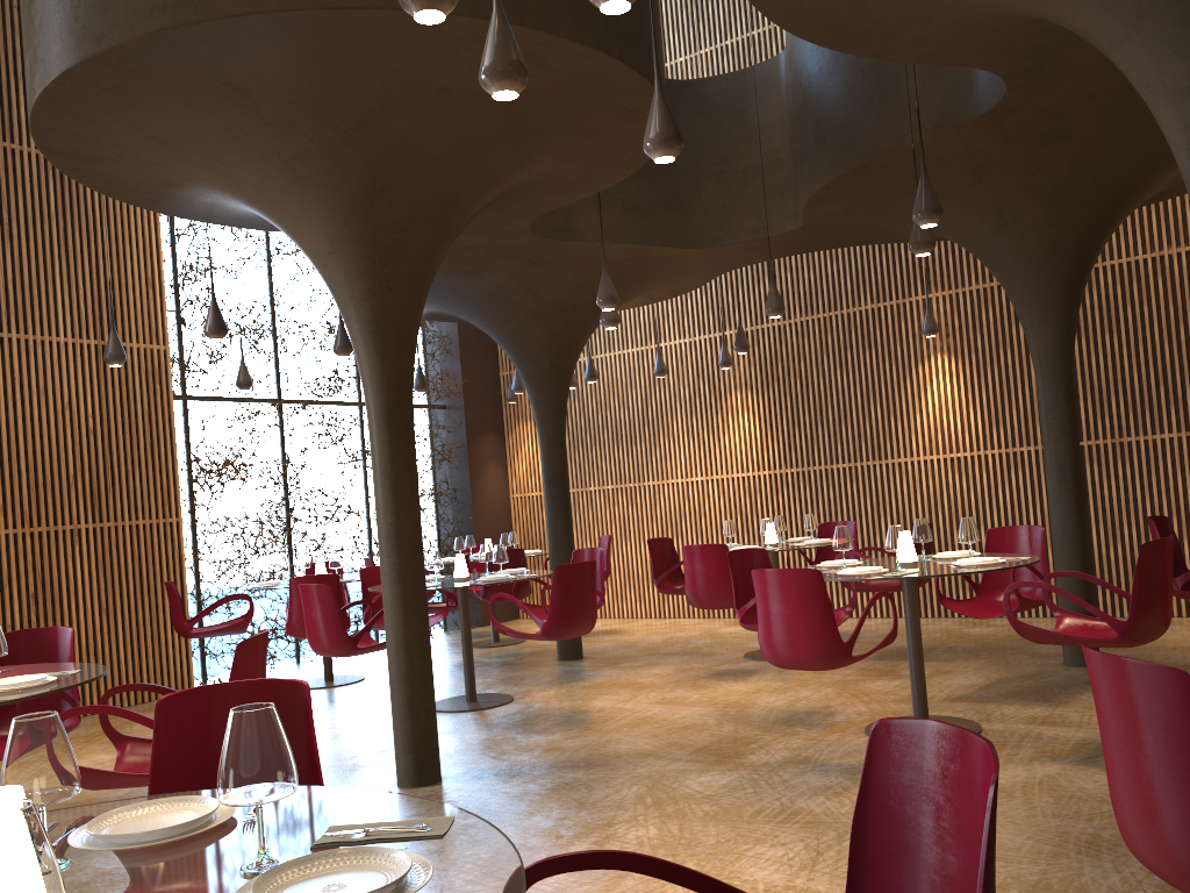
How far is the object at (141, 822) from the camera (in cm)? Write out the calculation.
Endpoints: (68, 840), (234, 809)
Actual span ≈ 36.0 cm
Span in pixels = √((234 - 68)² + (840 - 809)²) = 169 px
Focal length ≈ 1030 px
Depth = focal length · actual span / span in pixels = 1030 · 36.0 / 169 = 219.4 cm
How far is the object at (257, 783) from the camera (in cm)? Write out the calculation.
Endpoints: (256, 703), (256, 875)
Actual span ≈ 31.6 cm
Span in pixels = 875 - 703 = 172 px
Depth = focal length · actual span / span in pixels = 1030 · 31.6 / 172 = 189.2 cm
